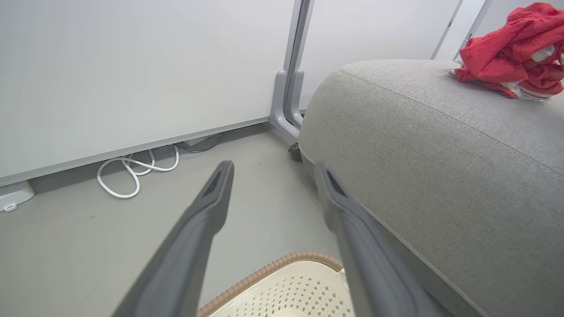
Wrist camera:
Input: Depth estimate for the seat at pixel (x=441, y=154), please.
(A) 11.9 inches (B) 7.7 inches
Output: A
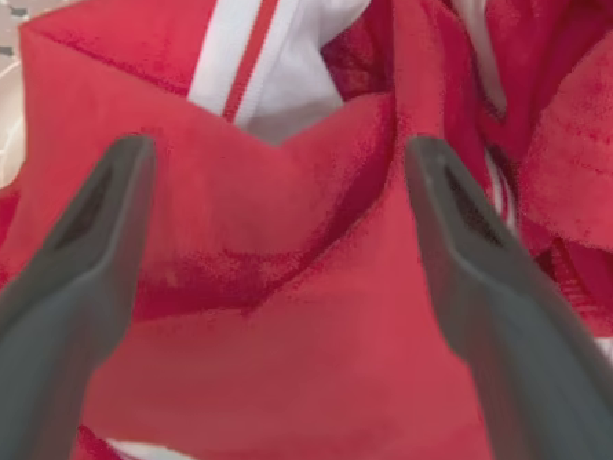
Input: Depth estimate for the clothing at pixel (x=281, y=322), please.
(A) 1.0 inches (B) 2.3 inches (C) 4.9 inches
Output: C
